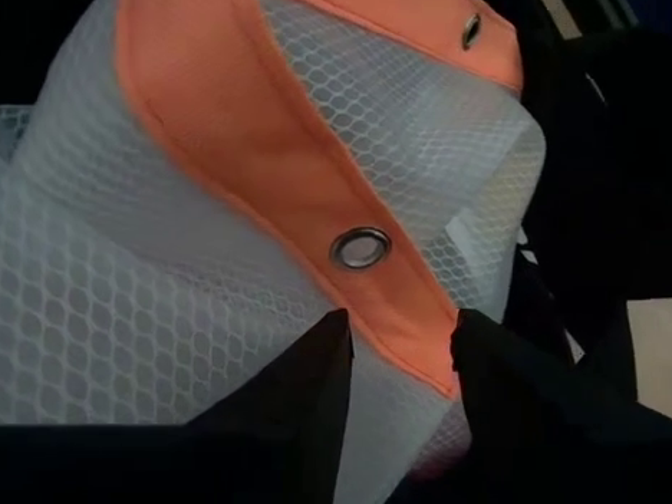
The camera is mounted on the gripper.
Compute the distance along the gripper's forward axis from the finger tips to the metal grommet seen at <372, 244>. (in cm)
2.2
